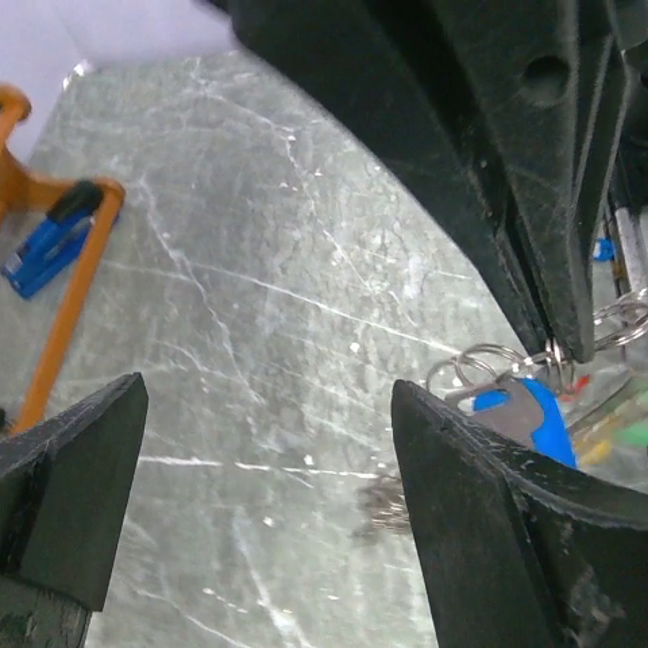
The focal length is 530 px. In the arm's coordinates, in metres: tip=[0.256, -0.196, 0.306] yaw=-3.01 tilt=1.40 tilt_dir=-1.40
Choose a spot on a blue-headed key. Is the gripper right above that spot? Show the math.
Blue-headed key: pixel (519, 408)
Where the gripper would land: (368, 547)
Offset right in the image ≈ 0.065 m
Offset up in the image ≈ -0.005 m (as if seen from straight overhead; perspective puts the point's pixel above the landing spot)
Image right, in the arm's axes = (cos(yaw), sin(yaw)) = (cos(-3.01), sin(-3.01)) = (-0.991, -0.131)
Image up, in the arm's axes = (-sin(yaw), cos(yaw)) = (0.131, -0.991)
Move = offset right × image right + offset up × image up = 0.065 × (-0.991, -0.131) + (-0.005) × (0.131, -0.991) = (-0.065, -0.004) m
Goal = tip + move = (0.256, -0.196) + (-0.065, -0.004) = (0.191, -0.200) m
Distance to move = √((-0.065)² + (-0.004)²) = 0.065 m
Lined up (within 0.02 m)? 0.065 ≥ 0.02, so no
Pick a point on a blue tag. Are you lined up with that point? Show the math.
Blue tag: pixel (551, 439)
Where the gripper would land: (368, 547)
Offset right in the image ≈ 0.072 m
Offset up in the image ≈ -0.013 m (as if seen from straight overhead; perspective puts the point's pixel above the landing spot)
Image right, in the arm's axes = (cos(yaw), sin(yaw)) = (cos(-3.01), sin(-3.01)) = (-0.991, -0.131)
Image up, in the arm's axes = (-sin(yaw), cos(yaw)) = (0.131, -0.991)
Move = offset right × image right + offset up × image up = 0.072 × (-0.991, -0.131) + (-0.013) × (0.131, -0.991) = (-0.073, 0.003) m
Goal = tip + move = (0.256, -0.196) + (-0.073, 0.003) = (0.183, -0.193) m
Distance to move = √((-0.073)² + 0.003²) = 0.073 m
Lined up (within 0.02 m)? 0.073 ≥ 0.02, so no
